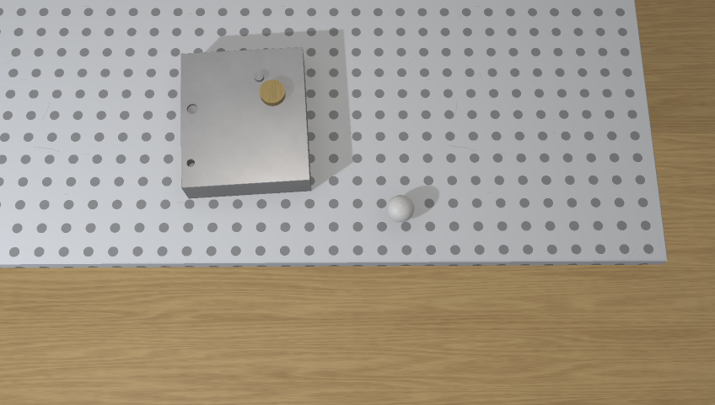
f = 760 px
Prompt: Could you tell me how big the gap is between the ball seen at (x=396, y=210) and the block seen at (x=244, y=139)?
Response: 4.5 in

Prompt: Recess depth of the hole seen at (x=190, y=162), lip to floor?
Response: 0.7 in

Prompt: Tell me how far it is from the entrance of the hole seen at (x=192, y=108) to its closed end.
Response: 0.2 in

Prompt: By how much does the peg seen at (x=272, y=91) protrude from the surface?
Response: 0.4 in

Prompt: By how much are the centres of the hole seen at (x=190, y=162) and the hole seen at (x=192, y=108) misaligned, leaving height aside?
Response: 3.3 in

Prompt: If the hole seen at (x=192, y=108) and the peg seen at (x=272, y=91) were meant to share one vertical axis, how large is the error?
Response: 4.7 in

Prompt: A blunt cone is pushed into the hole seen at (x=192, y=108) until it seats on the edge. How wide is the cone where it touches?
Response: 0.6 in

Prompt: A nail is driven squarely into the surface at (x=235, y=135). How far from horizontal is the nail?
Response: 90 deg

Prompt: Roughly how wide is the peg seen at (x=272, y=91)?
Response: 1.4 in

